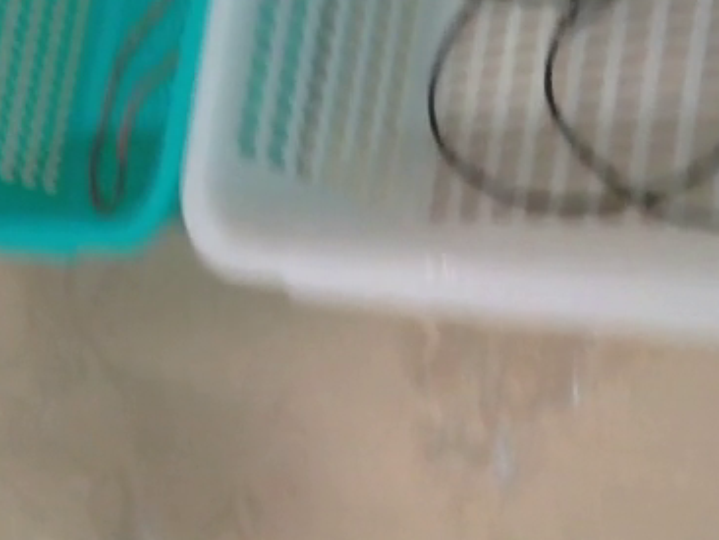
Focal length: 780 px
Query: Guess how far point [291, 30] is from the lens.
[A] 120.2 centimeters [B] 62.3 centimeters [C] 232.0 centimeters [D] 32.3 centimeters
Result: D
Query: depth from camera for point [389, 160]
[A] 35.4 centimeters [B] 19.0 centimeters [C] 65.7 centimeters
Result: A
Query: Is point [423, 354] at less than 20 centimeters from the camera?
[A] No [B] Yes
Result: A
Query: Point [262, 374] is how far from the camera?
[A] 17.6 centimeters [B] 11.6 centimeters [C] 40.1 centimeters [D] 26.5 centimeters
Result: C
